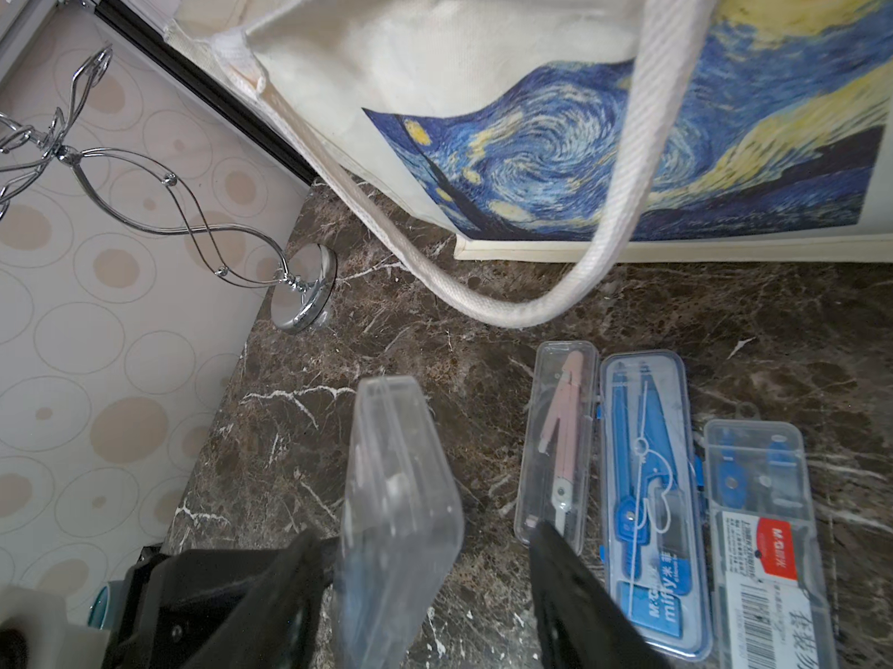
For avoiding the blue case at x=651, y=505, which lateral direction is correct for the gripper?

Left.

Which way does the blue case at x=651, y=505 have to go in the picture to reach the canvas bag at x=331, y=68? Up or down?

Up.

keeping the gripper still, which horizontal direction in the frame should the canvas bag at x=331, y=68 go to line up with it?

Right.

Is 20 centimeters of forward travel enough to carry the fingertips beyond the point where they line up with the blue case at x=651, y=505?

Yes.

